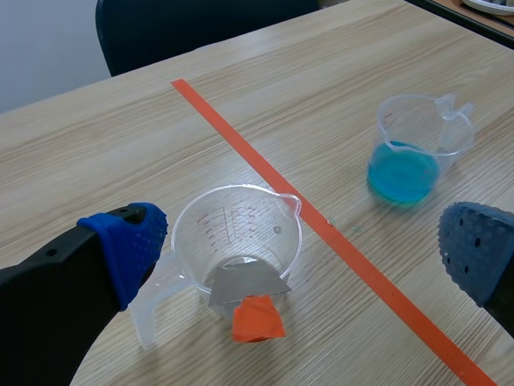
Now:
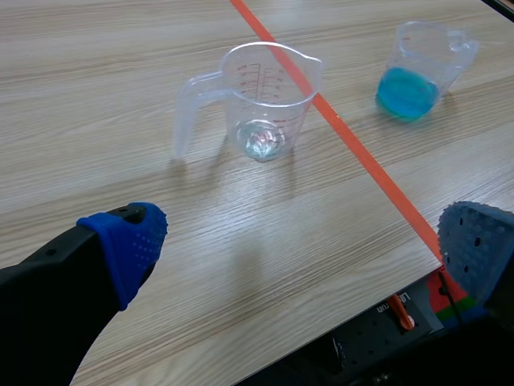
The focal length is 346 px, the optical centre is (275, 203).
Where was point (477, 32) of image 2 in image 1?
[459, 63]
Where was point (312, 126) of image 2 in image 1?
[302, 246]
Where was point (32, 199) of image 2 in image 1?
out of view
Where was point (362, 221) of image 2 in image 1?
[387, 377]
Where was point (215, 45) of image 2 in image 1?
[172, 160]
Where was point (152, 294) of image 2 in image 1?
out of view
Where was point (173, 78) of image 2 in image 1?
hidden
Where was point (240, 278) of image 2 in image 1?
out of view
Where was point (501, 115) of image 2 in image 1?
[513, 167]
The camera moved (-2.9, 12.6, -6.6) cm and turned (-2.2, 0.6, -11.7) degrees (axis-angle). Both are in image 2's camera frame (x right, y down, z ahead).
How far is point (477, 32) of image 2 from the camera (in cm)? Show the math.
Match in image 1: (459, 63)
Lens distortion: small
With the camera's turn undone = (459, 63) rotated by (2.2, -0.6, 11.7) degrees = (483, 89)
Disparity in y = 89 - 32 = 57 px
Pixels from centre = 89 - 203 = -114 px
Depth = (focal length * move down - pixels from centre * move ahead) / disparity = (346 * 12.6 - (-114) * (-6.6)) / 57 = (4359.6 - 752.4) / 57 = 3607.2 / 57 = 63.3 cm
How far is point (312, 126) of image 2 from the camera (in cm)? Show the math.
Match in image 1: (302, 246)
Lens distortion: small
With the camera's turn undone = (302, 246) rotated by (2.2, -0.6, 11.7) degrees = (290, 237)
Disparity in y = 237 - 126 = 111 px
Pixels from centre = 237 - 203 = 34 px
Depth = (focal length * move down - pixels from centre * move ahead) / disparity = (346 * 12.6 - 34 * (-6.6)) / 111 = (4359.6 - (-224.4)) / 111 = 4584 / 111 = 41.3 cm
